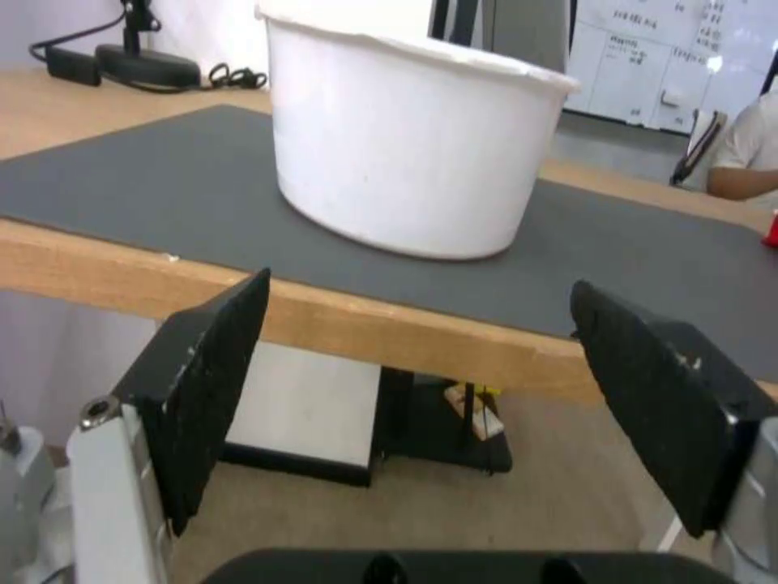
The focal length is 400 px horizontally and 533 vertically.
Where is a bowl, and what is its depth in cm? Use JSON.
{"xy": [412, 146], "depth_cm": 22.2}
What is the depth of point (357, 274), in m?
0.228
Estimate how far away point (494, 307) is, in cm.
22.7
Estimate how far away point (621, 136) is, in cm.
296.1
